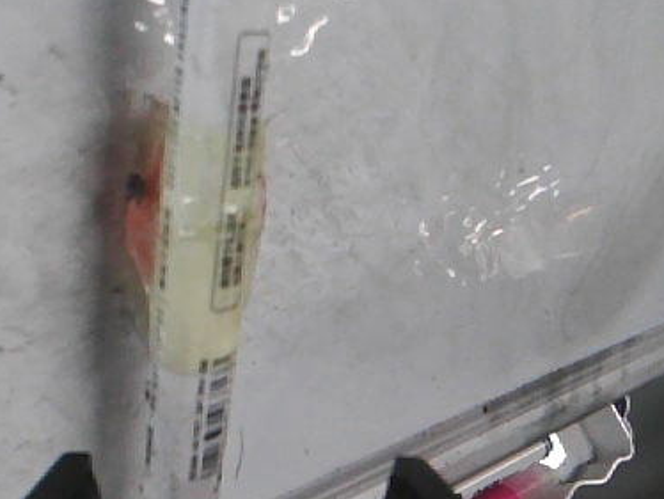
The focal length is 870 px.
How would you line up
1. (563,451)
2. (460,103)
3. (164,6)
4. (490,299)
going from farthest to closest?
(563,451) > (490,299) > (460,103) > (164,6)

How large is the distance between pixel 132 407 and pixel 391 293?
73 millimetres

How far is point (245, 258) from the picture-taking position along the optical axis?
0.14m

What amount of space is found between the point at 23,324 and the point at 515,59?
0.440 ft

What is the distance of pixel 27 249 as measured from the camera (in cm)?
14.1

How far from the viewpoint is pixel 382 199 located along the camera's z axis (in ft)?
0.66

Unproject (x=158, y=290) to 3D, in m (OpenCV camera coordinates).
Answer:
(-0.028, 0.007, 0.140)

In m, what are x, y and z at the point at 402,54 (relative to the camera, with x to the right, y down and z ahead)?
(0.015, -0.041, 0.190)

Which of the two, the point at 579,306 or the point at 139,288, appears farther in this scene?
the point at 579,306

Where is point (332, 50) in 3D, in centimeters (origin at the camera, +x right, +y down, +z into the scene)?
(0.0, -3.9, 17.6)

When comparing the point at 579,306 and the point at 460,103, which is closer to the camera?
the point at 460,103

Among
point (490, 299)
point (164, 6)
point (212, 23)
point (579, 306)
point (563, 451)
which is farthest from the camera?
point (563, 451)

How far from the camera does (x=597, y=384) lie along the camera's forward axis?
0.30 m

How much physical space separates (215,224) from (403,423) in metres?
0.12

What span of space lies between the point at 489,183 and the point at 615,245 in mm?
76

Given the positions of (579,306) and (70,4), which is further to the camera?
(579,306)

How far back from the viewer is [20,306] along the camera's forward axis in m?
0.14

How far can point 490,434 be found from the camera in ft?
0.85

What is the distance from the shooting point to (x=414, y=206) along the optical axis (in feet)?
0.69

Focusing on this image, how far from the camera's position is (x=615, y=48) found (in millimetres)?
247

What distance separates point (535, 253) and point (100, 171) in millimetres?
143

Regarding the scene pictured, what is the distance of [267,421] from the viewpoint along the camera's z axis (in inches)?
7.72

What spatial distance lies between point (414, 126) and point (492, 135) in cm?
3.0
